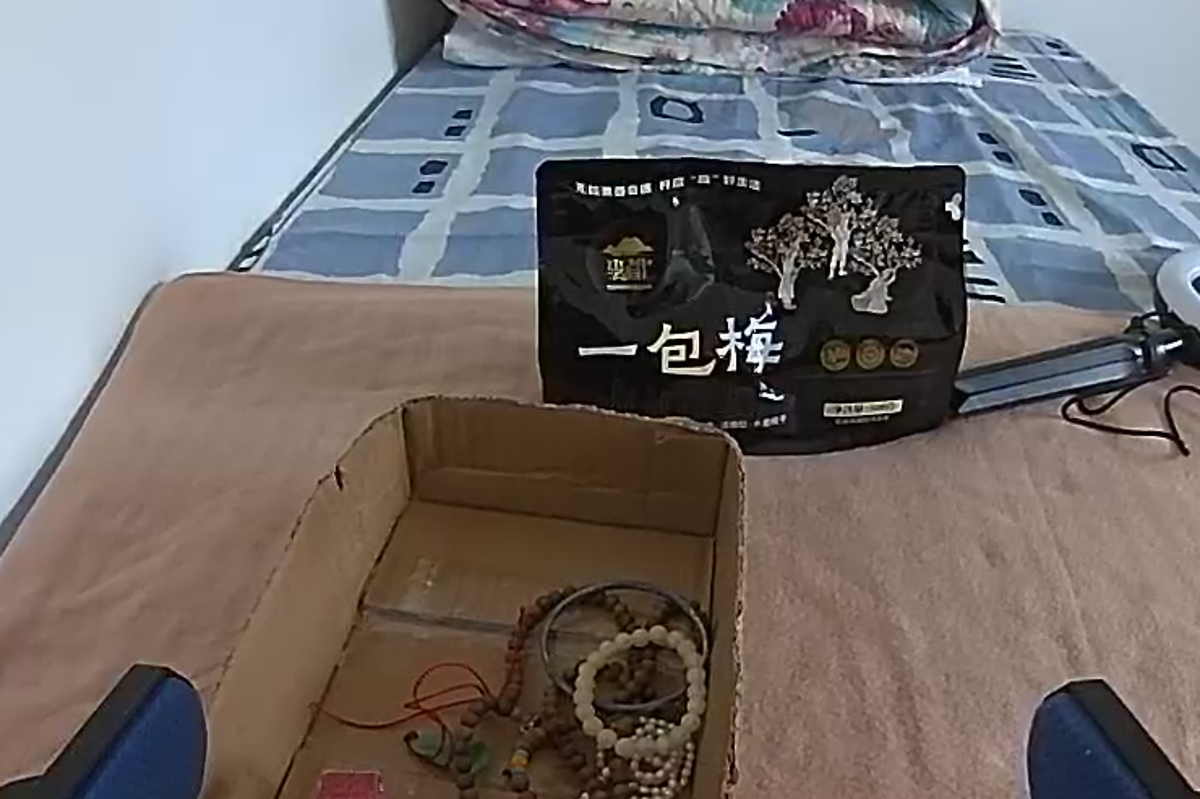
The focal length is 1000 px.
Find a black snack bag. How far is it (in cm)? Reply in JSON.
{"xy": [787, 307], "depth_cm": 52.8}
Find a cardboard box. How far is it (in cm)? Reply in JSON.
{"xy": [454, 511], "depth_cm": 48.6}
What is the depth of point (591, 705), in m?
0.371
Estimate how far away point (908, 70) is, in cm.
118.6
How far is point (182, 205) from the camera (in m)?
0.681
